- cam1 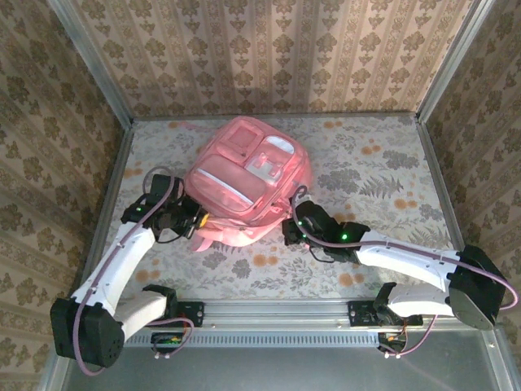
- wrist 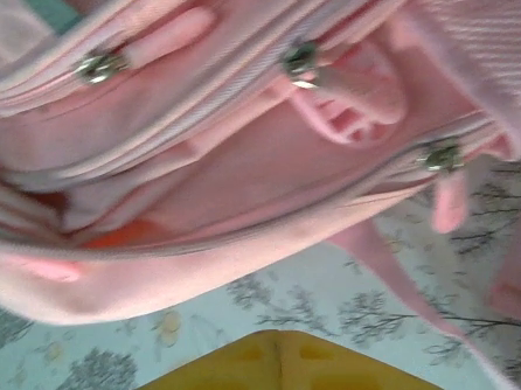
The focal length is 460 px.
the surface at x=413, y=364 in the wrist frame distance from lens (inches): 7.5
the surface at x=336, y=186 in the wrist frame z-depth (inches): 5.8
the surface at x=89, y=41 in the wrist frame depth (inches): 5.3
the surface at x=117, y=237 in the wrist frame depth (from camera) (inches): 6.1
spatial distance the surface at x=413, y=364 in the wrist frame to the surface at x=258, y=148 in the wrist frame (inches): 4.5
